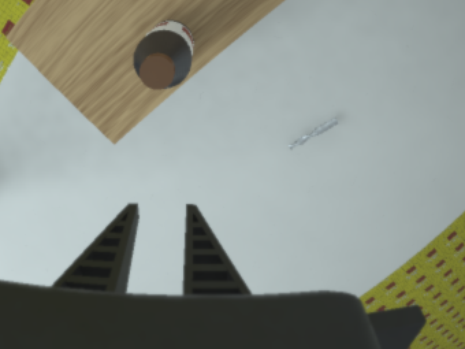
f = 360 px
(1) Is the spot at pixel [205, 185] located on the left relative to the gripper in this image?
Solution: Nope
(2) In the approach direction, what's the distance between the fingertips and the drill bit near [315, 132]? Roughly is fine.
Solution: ~0.35 meters
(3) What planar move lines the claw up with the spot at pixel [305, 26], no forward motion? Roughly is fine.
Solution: Right by 0.15 meters, up by 0.01 meters
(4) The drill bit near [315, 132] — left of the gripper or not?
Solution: Nope
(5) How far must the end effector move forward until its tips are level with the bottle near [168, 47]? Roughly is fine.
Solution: ~0.23 meters
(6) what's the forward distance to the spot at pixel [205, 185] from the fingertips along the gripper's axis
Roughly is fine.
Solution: ~0.36 meters
